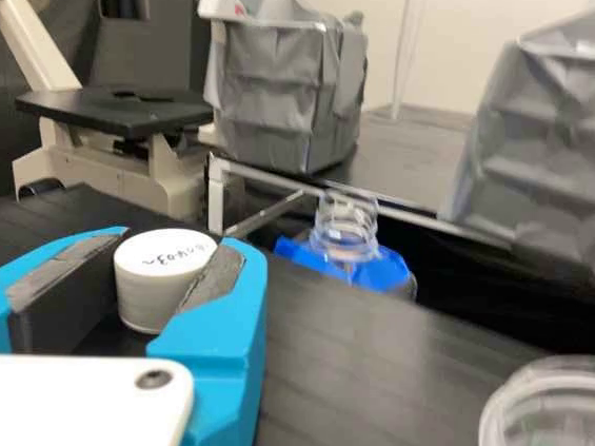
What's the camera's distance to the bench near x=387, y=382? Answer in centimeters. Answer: 16.5
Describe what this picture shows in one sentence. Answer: A blue gripper holds a white cap with handwriting on it above a dark surface, with clear open containers nearby and grey-covered objects and a beige piece of equipment in the background.
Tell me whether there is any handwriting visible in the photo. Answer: Yes, there is some handwriting in dark ink.
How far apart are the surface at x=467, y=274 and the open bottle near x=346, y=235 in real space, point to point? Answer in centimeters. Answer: 28.4
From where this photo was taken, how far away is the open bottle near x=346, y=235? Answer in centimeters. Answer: 25.9
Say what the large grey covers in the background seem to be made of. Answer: Thin plastic or fabric sheeting
